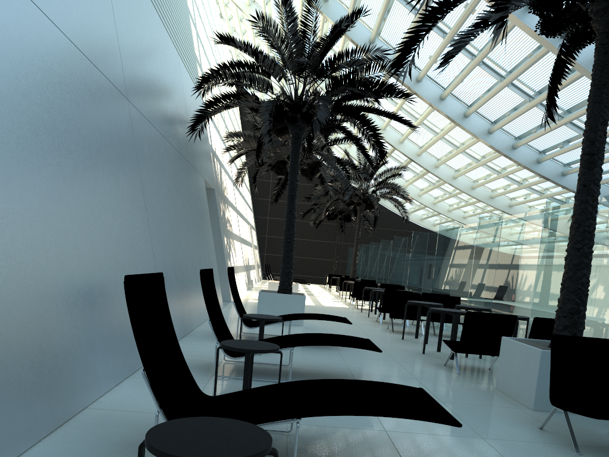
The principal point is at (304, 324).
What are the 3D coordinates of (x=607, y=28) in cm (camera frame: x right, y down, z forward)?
(323, -316, 553)

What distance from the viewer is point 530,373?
5564 millimetres

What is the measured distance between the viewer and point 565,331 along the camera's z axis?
19.2 feet

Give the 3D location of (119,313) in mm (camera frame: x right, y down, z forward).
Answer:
(-1887, -120, 5298)

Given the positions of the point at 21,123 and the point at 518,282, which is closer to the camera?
the point at 21,123

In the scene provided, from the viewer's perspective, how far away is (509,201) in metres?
23.3

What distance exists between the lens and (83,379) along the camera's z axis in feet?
13.8

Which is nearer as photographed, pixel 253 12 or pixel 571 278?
pixel 571 278

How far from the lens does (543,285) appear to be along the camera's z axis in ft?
26.8

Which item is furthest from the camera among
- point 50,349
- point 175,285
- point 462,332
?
point 175,285

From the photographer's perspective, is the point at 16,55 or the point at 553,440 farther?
the point at 553,440

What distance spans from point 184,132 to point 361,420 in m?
8.58

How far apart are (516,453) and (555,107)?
19.3 ft

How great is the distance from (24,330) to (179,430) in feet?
5.58

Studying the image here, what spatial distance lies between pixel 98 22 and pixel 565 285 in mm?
6070

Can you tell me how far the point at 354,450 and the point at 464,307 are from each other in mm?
6943

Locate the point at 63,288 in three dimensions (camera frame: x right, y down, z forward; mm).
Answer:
(-1885, -287, 4054)

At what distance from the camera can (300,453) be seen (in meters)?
3.60

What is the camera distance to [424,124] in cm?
1988

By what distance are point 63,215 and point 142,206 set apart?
2571 millimetres

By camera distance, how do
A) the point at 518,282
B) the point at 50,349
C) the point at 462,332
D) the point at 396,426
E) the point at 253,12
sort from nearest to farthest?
the point at 50,349, the point at 396,426, the point at 462,332, the point at 518,282, the point at 253,12

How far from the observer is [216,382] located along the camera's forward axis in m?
4.88

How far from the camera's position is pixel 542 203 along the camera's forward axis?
73.4ft
